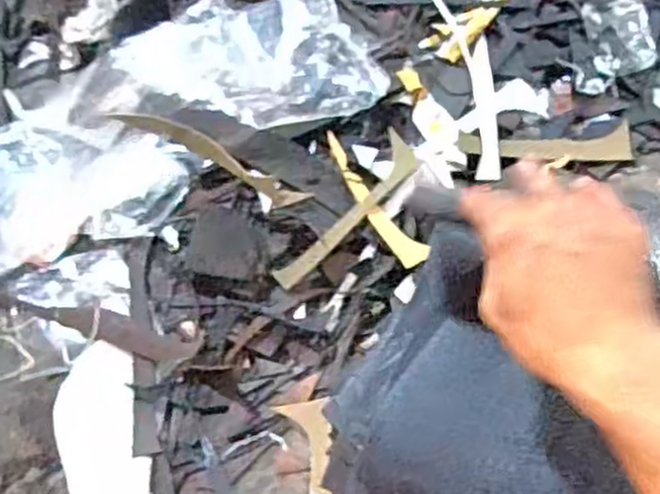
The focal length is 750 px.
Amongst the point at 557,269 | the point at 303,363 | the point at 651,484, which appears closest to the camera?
the point at 651,484

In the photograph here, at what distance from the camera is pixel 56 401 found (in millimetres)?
658

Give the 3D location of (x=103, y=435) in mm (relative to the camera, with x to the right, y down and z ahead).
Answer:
(-190, 161, 646)

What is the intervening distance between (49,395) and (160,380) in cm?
9.5

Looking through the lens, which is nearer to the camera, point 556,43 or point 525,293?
point 525,293

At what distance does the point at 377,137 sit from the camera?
2.412 ft

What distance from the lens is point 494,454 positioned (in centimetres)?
43.7

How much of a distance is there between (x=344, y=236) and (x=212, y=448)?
22.1 centimetres

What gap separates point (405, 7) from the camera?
772 millimetres

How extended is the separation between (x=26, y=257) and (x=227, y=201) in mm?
193

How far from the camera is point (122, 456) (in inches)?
25.15

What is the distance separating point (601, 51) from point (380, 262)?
0.308m

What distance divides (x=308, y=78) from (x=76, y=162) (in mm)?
235

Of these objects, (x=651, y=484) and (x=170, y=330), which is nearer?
(x=651, y=484)

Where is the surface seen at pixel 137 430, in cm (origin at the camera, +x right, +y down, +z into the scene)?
(-16.3, 15.8, 64.9)

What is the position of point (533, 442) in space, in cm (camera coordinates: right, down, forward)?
(12.3, 11.8, 43.6)

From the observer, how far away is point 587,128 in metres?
0.724

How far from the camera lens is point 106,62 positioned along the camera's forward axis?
776 mm

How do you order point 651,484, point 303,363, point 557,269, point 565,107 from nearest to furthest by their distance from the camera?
point 651,484 < point 557,269 < point 303,363 < point 565,107

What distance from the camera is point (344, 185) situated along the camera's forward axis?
706mm

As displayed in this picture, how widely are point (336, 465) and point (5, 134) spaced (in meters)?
0.487

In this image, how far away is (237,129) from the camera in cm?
73.9
